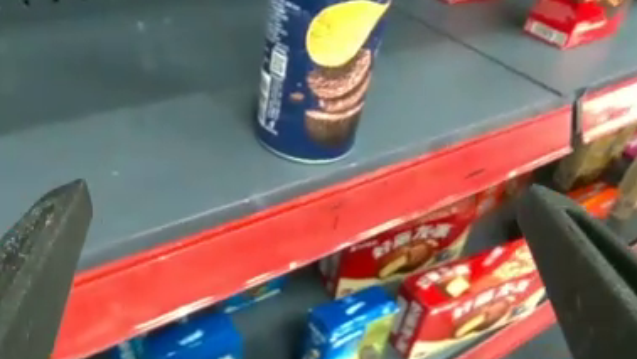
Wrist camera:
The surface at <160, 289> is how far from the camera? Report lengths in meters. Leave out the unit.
0.261
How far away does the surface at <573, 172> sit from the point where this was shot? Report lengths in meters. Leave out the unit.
0.989
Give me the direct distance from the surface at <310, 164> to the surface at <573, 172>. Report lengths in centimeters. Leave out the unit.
78.6
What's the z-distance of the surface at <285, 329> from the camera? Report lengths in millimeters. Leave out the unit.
703
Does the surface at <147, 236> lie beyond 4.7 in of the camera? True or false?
true
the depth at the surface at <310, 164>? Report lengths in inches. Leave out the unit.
13.2
